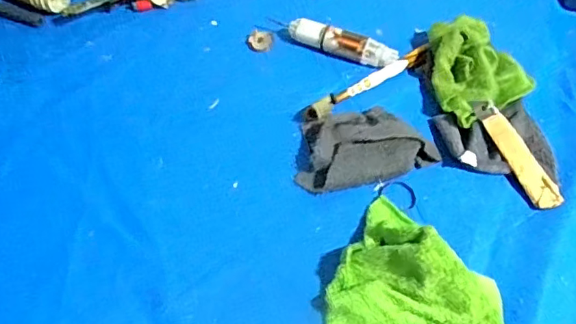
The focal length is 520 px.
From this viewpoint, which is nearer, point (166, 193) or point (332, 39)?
point (166, 193)

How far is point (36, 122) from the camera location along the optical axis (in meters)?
0.447

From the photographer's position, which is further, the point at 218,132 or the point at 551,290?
the point at 218,132

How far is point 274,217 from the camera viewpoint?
1.325 feet

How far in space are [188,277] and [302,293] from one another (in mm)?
82

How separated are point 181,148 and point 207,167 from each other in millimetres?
30

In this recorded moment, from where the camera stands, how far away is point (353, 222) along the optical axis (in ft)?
1.314

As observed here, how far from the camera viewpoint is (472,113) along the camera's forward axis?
0.452m

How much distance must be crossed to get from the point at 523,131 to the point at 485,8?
0.192 m

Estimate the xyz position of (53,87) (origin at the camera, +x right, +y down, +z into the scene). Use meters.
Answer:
(-0.216, -0.069, 0.476)

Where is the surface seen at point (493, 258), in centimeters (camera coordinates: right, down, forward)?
(15.3, 7.2, 38.5)

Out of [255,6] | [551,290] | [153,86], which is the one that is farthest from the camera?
[255,6]

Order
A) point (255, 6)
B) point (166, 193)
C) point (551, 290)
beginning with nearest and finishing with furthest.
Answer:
point (551, 290) → point (166, 193) → point (255, 6)

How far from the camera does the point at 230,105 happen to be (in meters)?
0.472

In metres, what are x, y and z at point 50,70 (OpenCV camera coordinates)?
(-0.225, -0.087, 0.490)

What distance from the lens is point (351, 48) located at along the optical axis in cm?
50.6

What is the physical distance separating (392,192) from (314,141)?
0.249 ft

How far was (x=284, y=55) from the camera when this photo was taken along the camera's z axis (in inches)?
20.08

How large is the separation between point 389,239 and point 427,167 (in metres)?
0.097

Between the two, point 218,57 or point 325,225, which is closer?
point 325,225

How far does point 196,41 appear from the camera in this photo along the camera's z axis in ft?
1.714

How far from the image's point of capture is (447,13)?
0.567m

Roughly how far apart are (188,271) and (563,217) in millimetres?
291
